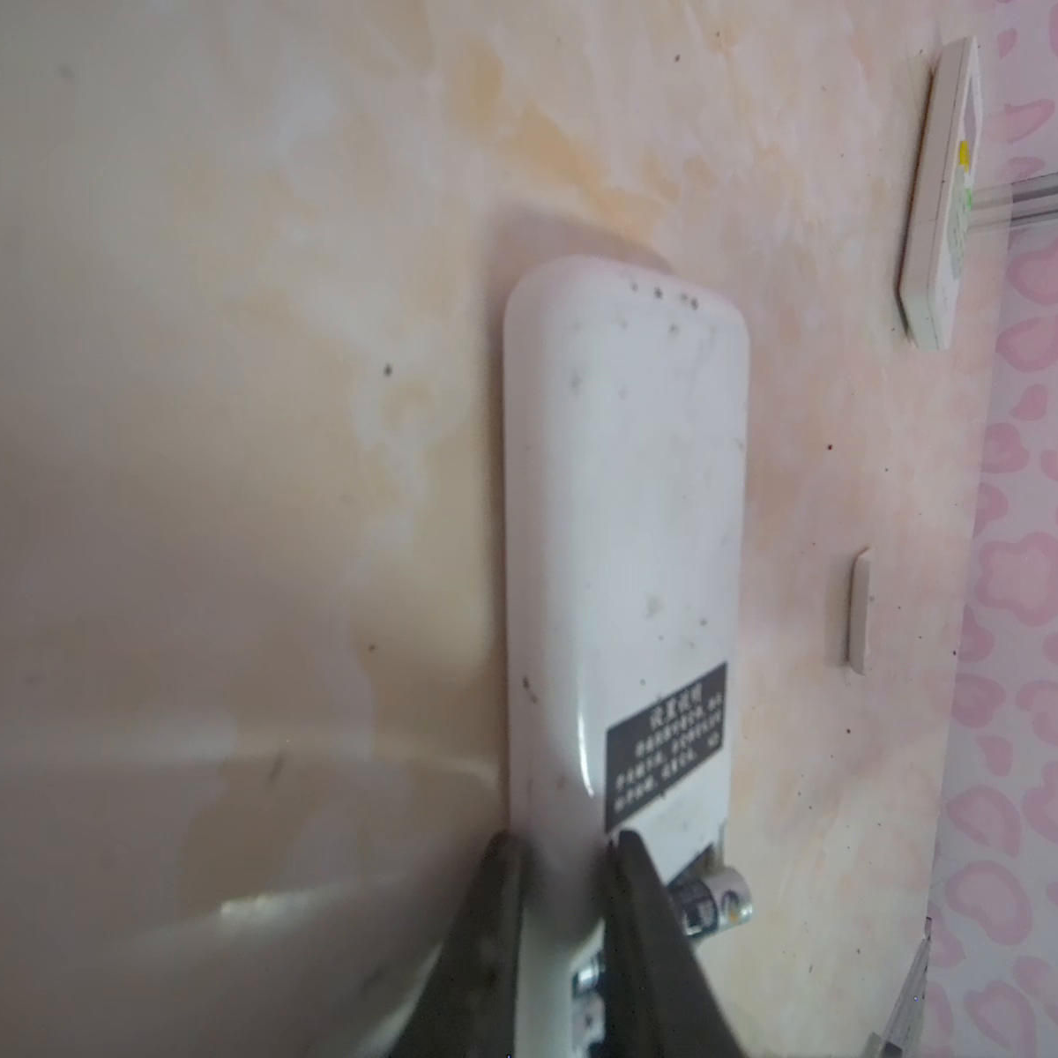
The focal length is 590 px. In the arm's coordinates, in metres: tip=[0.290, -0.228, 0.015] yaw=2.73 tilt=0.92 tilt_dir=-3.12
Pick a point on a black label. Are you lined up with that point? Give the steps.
Black label: at (662, 743)
Going straight down, the gripper lands at: (554, 871)
Offset right in the image: about 0.017 m
Offset up in the image: about 0.016 m
Image right, in the arm's axes = (cos(yaw), sin(yaw)) = (cos(2.73), sin(2.73)) = (-0.916, 0.400)
Image up, in the arm's axes = (-sin(yaw), cos(yaw)) = (-0.400, -0.916)
Move = offset right * image right + offset up * image up = 0.017 * (-0.916, 0.400) + 0.016 * (-0.400, -0.916) = (-0.022, -0.008) m
Goal = tip + move = (0.290, -0.228) + (-0.022, -0.008) = (0.268, -0.236) m
Length of the move = sqrt((-0.022)^2 + (-0.008)^2) = 0.023 m
Lined up (within 0.02 m)? 0.023 >= 0.02, so no
